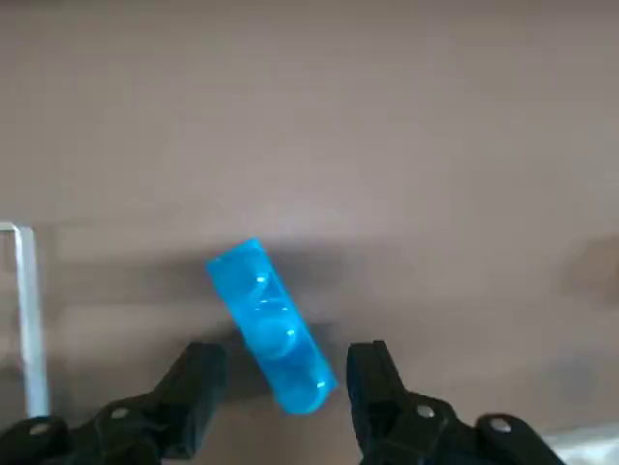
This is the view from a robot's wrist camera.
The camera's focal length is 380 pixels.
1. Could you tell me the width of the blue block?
3.2 cm.
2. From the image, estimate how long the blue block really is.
9.3 cm.
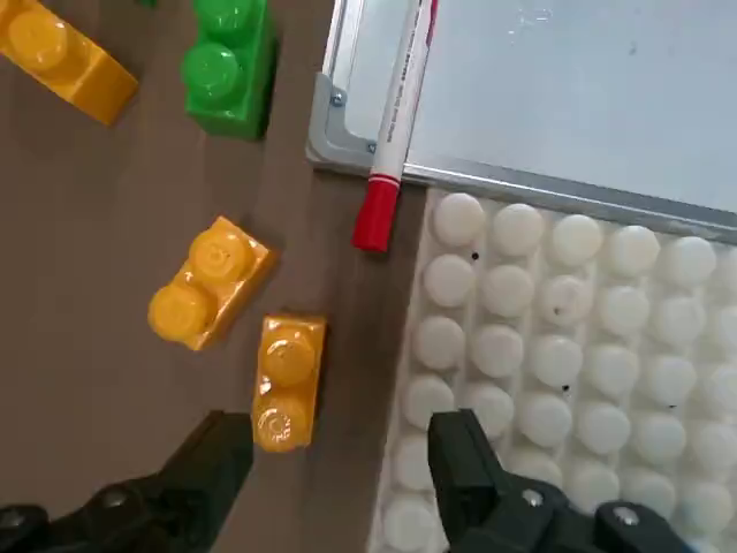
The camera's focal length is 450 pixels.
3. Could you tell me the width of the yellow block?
3.1 cm.
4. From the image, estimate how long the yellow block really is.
6.5 cm.
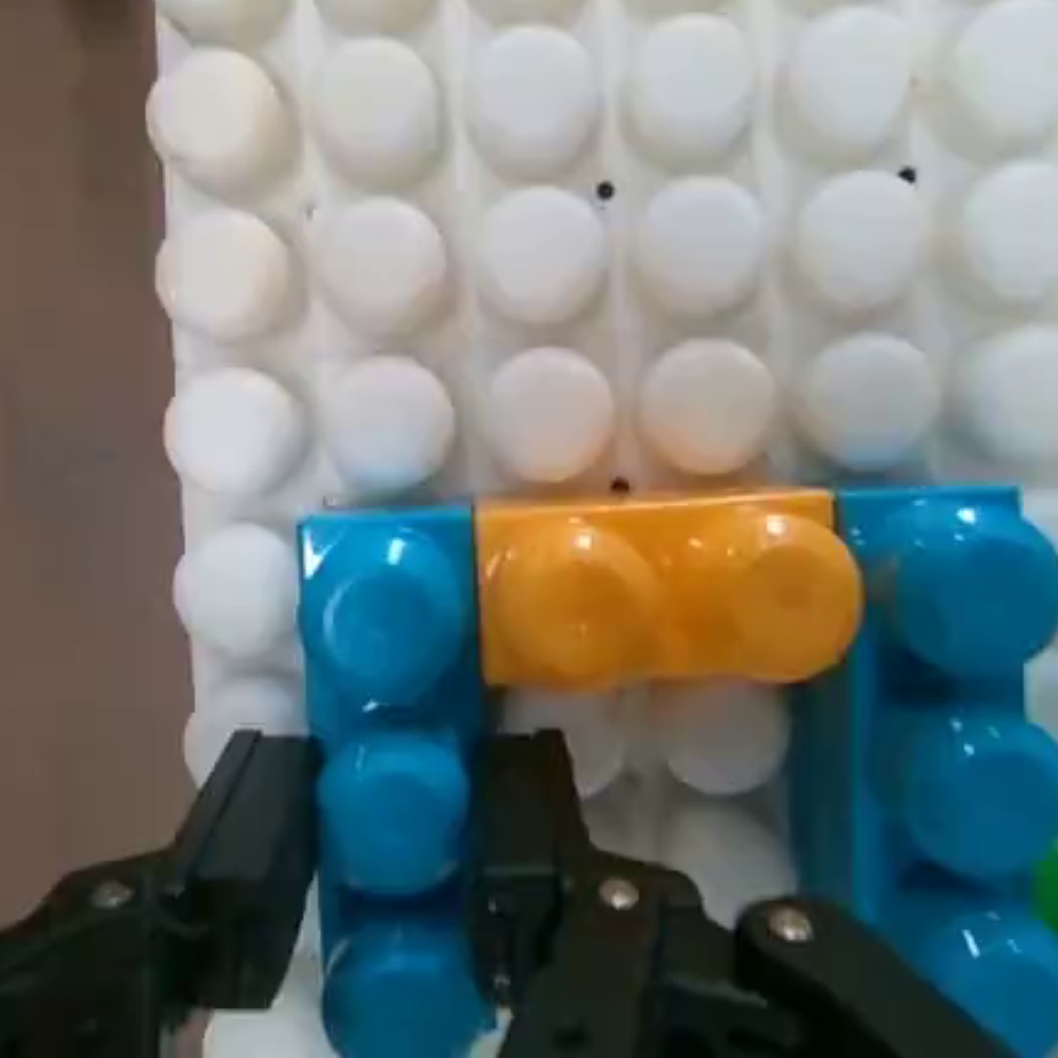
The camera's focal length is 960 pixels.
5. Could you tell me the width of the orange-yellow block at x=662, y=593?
3.0 cm.
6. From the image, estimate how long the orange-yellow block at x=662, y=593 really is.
6.0 cm.
